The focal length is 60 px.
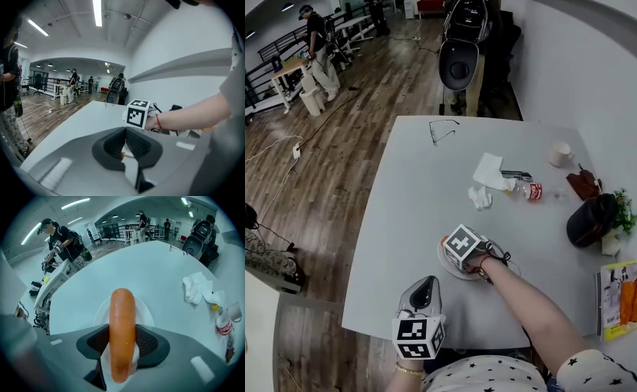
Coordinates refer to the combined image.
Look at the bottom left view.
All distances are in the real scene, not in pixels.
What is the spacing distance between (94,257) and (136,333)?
114.30 inches

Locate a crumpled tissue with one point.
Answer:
(197, 288)

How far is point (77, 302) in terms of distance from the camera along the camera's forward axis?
0.172 m

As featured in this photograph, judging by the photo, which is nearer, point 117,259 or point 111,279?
point 111,279

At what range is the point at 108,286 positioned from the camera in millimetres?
179

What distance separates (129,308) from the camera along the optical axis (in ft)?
0.321

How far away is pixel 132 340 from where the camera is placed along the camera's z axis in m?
0.089

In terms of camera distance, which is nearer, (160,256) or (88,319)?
(88,319)

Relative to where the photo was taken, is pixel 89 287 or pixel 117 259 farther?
pixel 117 259

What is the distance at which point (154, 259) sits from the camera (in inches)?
8.78

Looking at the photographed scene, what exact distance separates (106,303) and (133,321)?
83mm

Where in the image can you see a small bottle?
[224, 326]

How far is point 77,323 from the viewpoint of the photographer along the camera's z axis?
13.8 cm

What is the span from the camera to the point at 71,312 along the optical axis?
0.157m

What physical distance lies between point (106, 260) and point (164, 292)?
0.997 feet

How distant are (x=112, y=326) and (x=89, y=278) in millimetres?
215

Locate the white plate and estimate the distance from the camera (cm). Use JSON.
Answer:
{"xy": [100, 310], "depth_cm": 14.2}

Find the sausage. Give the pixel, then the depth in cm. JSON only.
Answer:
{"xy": [121, 330], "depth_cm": 8.7}

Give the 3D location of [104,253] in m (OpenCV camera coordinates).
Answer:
(-0.733, -1.762, 2.085)

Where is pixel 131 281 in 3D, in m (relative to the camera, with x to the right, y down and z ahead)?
(0.029, -0.044, 0.176)

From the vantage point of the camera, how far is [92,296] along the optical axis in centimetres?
17.2
